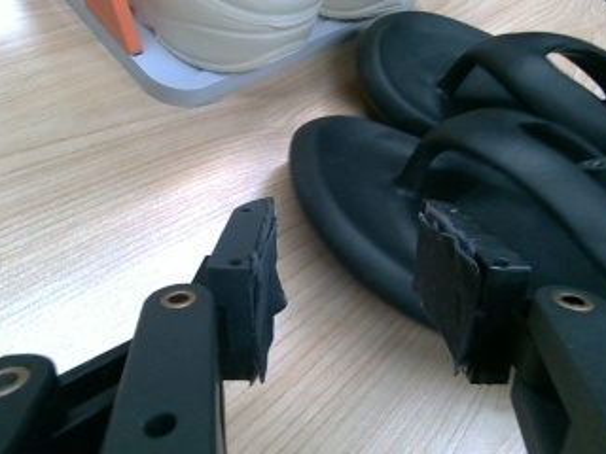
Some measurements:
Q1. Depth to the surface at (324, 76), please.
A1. Estimated at 25.2 centimeters.

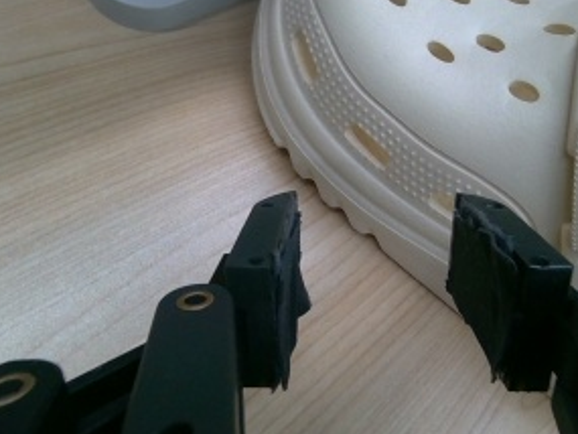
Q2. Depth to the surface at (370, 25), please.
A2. Estimated at 13.7 centimeters.

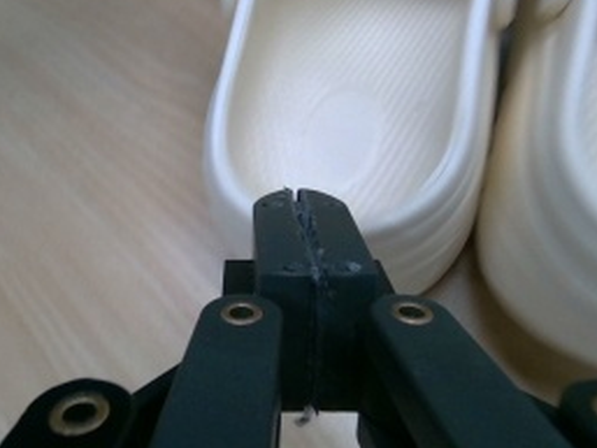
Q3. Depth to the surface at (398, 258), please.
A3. Estimated at 12.6 centimeters.

